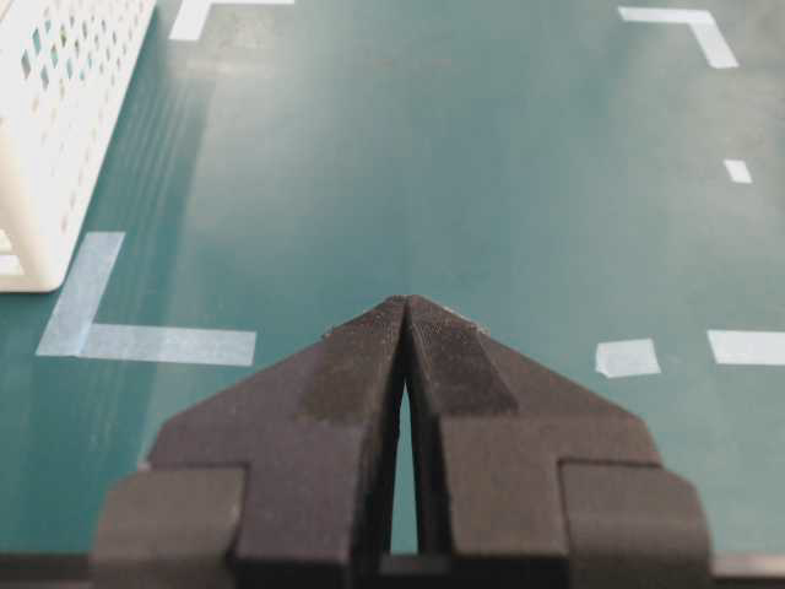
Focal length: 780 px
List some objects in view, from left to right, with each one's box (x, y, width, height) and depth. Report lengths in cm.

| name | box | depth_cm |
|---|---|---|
| white plastic basket | [0, 0, 156, 292] | 33.8 |
| white tape strip | [37, 233, 219, 134] | 32.5 |
| white tape strip | [596, 339, 65, 39] | 32.9 |
| white tape strip | [618, 6, 120, 63] | 50.1 |
| white tape strip | [708, 330, 77, 36] | 33.6 |
| white tape strip | [724, 160, 29, 24] | 41.9 |

